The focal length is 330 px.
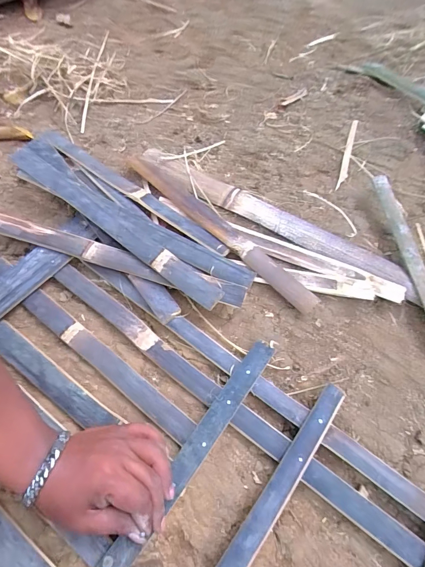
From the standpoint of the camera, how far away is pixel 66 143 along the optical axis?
0.60 meters

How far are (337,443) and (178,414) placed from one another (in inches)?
7.49

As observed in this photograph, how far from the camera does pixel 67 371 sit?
0.43m

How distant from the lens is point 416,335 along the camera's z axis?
1.564 ft

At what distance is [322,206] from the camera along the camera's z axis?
0.57 meters

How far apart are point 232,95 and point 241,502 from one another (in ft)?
2.42

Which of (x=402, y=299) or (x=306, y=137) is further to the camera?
(x=306, y=137)

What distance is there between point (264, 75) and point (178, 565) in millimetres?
882

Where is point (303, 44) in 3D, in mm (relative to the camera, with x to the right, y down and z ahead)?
(227, -594, 829)

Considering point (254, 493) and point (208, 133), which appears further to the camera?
point (208, 133)

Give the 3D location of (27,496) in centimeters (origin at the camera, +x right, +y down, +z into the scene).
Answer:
(-17.2, 19.9, 31.0)

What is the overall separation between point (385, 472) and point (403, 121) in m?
0.65

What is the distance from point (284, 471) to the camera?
363 millimetres

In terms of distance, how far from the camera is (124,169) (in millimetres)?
593

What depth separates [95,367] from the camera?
42.5cm

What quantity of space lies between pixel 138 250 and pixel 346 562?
43.2cm

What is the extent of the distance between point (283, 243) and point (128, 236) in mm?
235

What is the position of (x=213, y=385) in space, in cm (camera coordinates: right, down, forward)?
(0.1, 12.5, 41.0)

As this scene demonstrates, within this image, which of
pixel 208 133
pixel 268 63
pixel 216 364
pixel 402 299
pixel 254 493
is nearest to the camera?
pixel 254 493

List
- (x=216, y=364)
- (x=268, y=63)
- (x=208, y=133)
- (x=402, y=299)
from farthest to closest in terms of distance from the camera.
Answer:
1. (x=268, y=63)
2. (x=208, y=133)
3. (x=402, y=299)
4. (x=216, y=364)

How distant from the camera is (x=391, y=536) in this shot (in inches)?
13.68

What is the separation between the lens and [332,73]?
0.75 m

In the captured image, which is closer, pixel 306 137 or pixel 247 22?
pixel 306 137
